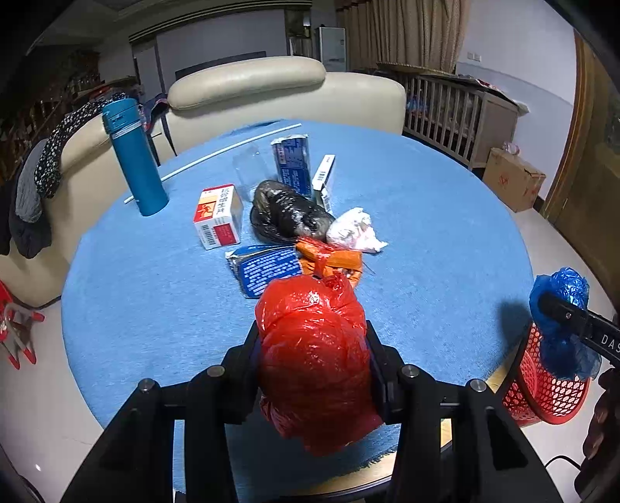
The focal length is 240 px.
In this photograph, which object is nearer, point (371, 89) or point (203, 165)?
point (203, 165)

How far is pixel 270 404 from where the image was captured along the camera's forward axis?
0.279ft

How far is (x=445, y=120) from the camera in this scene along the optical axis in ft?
5.05

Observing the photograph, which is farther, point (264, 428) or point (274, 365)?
point (264, 428)

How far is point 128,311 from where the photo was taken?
0.23 metres

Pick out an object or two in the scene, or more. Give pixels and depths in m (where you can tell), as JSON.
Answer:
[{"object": "crumpled red plastic bag", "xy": [314, 360], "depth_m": 0.082}, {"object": "cardboard box", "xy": [513, 180]}, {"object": "round blue table", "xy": [426, 240], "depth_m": 0.280}, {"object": "long white straw", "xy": [200, 160], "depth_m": 0.522}, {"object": "cream sofa", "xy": [271, 89], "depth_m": 0.609}, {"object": "black bag", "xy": [286, 211], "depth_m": 0.269}]

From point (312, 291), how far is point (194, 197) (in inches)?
15.02

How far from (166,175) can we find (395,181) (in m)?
0.52

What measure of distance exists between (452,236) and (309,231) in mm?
199

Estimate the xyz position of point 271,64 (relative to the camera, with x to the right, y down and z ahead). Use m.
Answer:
(-0.121, -0.640, 0.548)

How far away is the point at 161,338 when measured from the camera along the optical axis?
0.20 m

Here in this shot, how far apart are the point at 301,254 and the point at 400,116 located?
0.91 m

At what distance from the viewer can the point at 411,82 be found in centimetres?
166.2

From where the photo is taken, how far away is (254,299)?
234 millimetres

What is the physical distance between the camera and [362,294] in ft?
0.76

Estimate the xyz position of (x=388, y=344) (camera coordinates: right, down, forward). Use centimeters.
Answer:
(6.9, 7.0, 19.3)

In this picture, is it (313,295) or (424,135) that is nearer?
(313,295)

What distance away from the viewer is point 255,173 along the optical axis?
0.34 m
